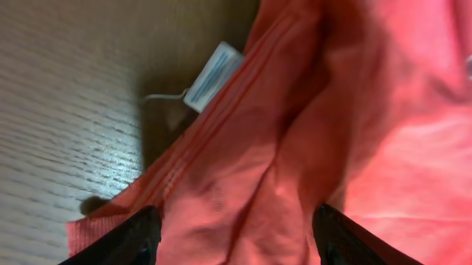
| Hand cam up/down from the gripper's centerline for the wrinkled cloth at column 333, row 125 | Up. |
| jaw tips to the small white tag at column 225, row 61 forward along the approach axis | 44 mm. |
| horizontal and vertical TCP correction for the small white tag | 5 mm left, 53 mm up. |
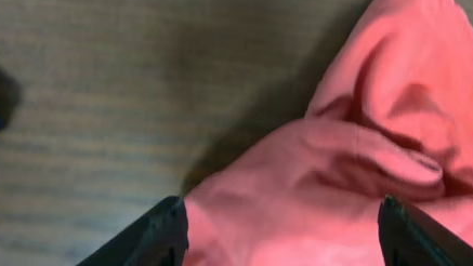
| jaw tips to the wrinkled cloth at column 415, row 132 forward along the approach axis | 77 mm. |
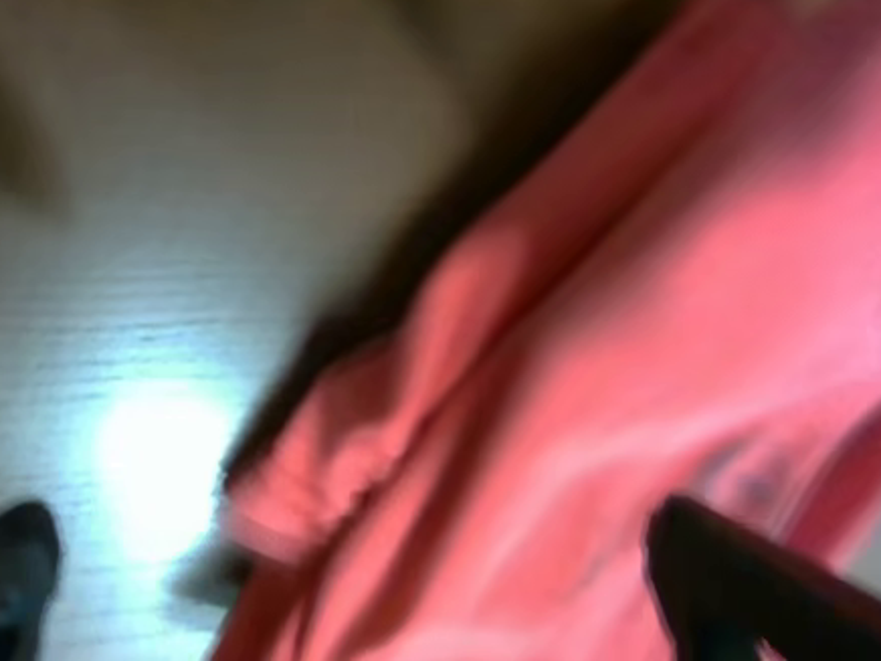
| jaw tips to the wrinkled cloth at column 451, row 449 forward along the approach axis | 43 mm. |
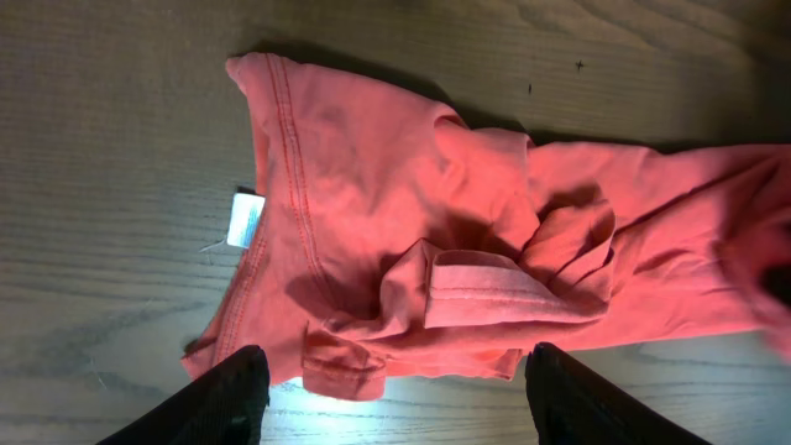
| jaw tips to the wrinkled cloth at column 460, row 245 forward along the approach axis | 149 mm. |
